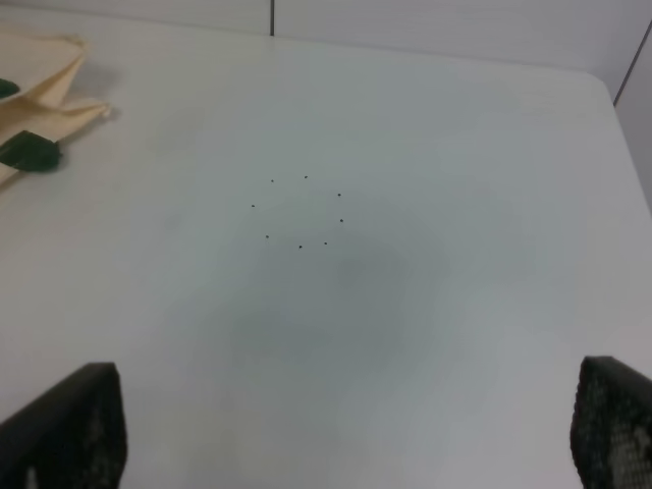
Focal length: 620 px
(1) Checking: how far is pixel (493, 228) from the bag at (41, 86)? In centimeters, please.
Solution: Straight line: 42.9 cm.
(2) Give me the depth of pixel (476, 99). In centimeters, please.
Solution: Around 64.8 cm.
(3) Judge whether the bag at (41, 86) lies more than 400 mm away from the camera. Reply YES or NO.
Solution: YES
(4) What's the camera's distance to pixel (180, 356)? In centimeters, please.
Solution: Roughly 41.8 cm.
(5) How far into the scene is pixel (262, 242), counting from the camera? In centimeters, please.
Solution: Maybe 49.4 cm.
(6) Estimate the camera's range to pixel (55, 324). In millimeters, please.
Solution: I'd estimate 430 mm.
